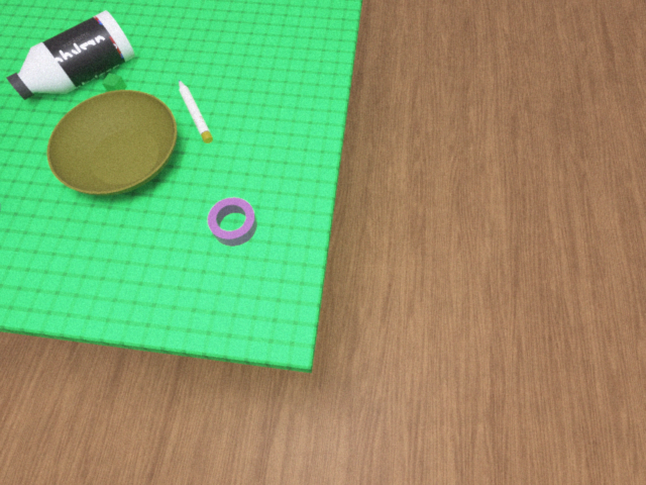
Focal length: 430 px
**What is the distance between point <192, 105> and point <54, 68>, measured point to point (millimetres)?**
About 167 mm

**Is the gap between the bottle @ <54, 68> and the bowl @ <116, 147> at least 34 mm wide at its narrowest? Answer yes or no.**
Yes

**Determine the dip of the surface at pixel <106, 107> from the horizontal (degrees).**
About 51 deg

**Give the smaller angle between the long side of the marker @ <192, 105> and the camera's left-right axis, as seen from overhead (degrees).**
About 63 deg

